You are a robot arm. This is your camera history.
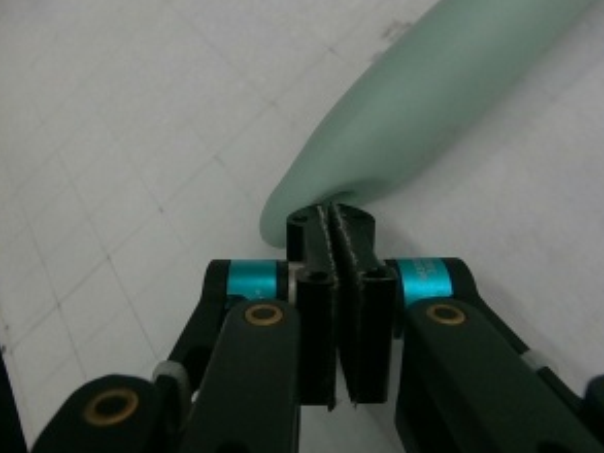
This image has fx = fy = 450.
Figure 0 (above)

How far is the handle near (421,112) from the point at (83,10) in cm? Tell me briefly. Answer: Roughly 17.4 cm.
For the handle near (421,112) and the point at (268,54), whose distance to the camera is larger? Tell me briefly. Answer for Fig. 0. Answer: The point at (268,54) is the farther one.
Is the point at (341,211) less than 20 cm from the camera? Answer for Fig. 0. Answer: yes
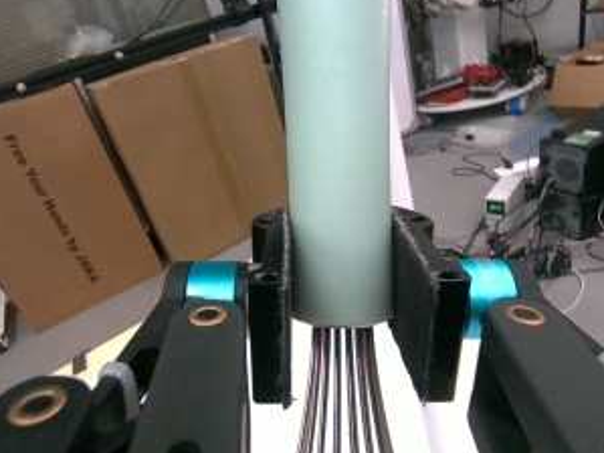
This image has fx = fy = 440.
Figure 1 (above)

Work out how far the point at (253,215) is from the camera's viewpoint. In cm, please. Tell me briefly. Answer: Maybe 222.6 cm.
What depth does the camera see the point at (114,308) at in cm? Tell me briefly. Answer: About 200.6 cm.
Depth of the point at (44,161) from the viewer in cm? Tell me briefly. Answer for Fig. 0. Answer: The point at (44,161) sits about 17.3 cm away.
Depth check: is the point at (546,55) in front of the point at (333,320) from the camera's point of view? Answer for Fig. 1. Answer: no
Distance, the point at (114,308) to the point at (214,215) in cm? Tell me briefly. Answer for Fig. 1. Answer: About 63.3 cm apart.
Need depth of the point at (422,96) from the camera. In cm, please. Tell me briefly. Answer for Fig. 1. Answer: 277.8 cm or so.
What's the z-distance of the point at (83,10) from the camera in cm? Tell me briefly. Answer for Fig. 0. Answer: Roughly 19.8 cm.
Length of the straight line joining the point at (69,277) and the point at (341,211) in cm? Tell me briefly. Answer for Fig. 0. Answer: My estimate is 10.4 cm.
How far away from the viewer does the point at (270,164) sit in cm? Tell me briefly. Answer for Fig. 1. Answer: It's 219.2 cm away.
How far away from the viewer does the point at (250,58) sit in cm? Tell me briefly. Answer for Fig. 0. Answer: Its depth is about 14.8 cm.
